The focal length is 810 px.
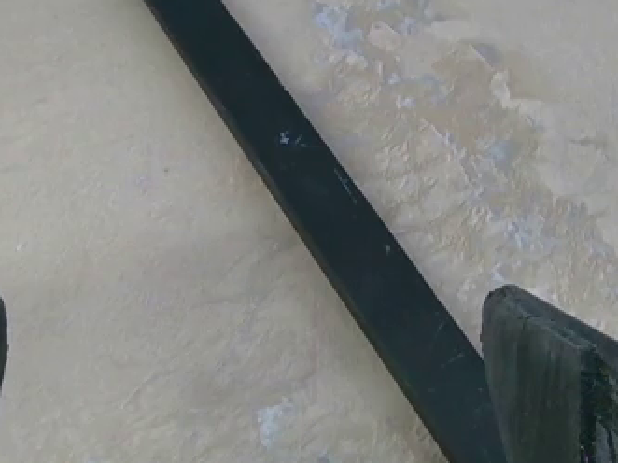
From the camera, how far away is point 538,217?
24.6 cm

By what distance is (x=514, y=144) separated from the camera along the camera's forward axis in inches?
10.18

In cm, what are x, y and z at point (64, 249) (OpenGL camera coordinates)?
(-7.1, -0.5, -23.1)

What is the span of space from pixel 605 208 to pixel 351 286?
0.279 ft

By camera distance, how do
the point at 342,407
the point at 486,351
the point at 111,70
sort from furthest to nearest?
1. the point at 111,70
2. the point at 342,407
3. the point at 486,351

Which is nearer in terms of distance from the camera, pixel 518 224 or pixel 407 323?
pixel 407 323

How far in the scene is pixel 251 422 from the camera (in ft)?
0.685

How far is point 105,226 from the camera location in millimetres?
235

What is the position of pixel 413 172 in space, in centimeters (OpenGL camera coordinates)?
(3.1, 1.8, -25.1)

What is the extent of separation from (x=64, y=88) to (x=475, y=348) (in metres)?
0.151

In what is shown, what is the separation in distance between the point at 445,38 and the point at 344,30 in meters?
0.034

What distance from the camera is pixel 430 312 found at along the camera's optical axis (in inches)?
8.63

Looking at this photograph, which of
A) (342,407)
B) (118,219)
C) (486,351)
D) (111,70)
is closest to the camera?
(486,351)

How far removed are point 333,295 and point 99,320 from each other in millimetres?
65

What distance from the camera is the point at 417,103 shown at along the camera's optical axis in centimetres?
26.4

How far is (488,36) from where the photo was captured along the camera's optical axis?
11.06 inches

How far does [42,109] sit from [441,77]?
13.1cm

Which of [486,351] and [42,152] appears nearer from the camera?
[486,351]

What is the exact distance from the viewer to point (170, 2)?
26.6cm

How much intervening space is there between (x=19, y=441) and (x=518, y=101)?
183 mm

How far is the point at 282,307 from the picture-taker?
0.741 feet

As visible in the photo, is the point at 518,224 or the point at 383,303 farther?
the point at 518,224

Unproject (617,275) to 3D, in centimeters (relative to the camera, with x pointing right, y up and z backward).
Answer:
(8.7, -1.2, -23.8)
